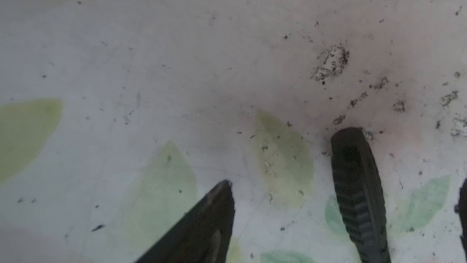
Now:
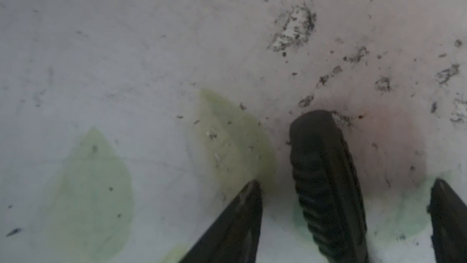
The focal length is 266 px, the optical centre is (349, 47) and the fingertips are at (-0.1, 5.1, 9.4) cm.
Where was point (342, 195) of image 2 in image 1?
[371, 194]
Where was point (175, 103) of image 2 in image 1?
[236, 122]
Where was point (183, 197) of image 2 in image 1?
[238, 197]
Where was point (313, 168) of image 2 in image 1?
[350, 173]
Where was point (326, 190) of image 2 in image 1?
[360, 190]
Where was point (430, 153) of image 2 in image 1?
[435, 161]
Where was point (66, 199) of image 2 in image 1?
[143, 200]
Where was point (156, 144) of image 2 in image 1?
[219, 154]
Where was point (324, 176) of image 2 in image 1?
[359, 179]
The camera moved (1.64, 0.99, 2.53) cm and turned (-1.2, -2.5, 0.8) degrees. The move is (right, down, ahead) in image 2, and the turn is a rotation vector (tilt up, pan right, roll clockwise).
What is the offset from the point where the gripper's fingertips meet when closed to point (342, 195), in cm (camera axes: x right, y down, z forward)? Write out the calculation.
Match in image 1: (371, 194)
Lens distortion: small
With the camera's turn undone = (371, 194) rotated by (1.2, 2.5, -0.8) degrees = (384, 187)
Disparity in x = 384 - 342 = 42 px
Pixels from centre = 384 - 349 = 35 px
Depth = (focal length · move right - pixels from centre · move ahead) / disparity = (266 · 1.64 - 35 · 2.53) / 42 = (436.24 - 88.55) / 42 = 347.69 / 42 = 8.3 cm
Right of the camera ≈ -0.2 cm
Down from the camera ≈ 4.3 cm
Offset = (right, down, depth) - fingertips = (-0.2, 4.3, 8.3) - (-0.1, 5.1, 9.4) = (-0.1, -0.8, -1.1) cm
If I closed now, would that point be between the fingertips? maybe
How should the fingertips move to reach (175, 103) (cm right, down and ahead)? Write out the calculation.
Match in image 1: (236, 122)
Lens distortion: small
With the camera's turn undone = (236, 122) rotated by (1.2, 2.5, -0.8) degrees = (251, 116)
Disparity in x = 251 - 175 = 76 px
Pixels from centre = 251 - 349 = -98 px
Depth = (focal length · move right - pixels from centre · move ahead) / disparity = (266 · 1.64 - (-98) · 2.53) / 76 = (436.24 - (-247.94)) / 76 = 684.18 / 76 = 9.0 cm
Right of the camera = (x - centre x) · depth / focal length = (175 - 349) · 9.0 / 266 = -5.9 cm
Down from the camera = (y - centre y) · depth / focal length = (103 - 47) · 9.0 / 266 = 1.9 cm
Offset = (right, down, depth) - fingertips = (-5.9, 1.9, 9.0) - (-0.1, 5.1, 9.4) = (-5.8, -3.2, -0.4) cm
If I closed now, would that point be between the fingertips? no
